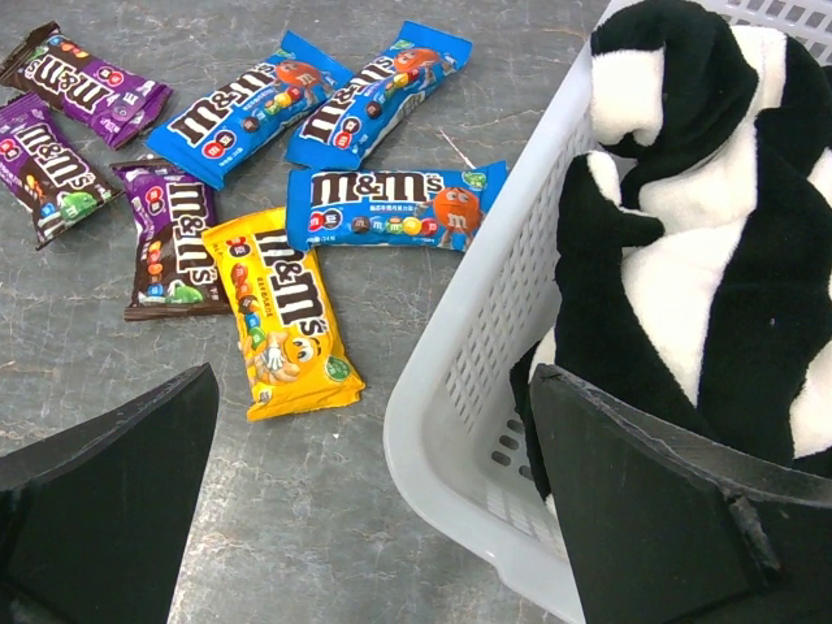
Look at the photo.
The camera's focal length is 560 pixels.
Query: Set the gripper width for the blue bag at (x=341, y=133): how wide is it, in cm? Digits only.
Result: 4.1
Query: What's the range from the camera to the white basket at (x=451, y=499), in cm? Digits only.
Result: 19.5
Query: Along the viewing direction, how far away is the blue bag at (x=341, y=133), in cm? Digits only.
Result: 35.1
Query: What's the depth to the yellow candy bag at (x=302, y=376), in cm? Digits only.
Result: 29.8
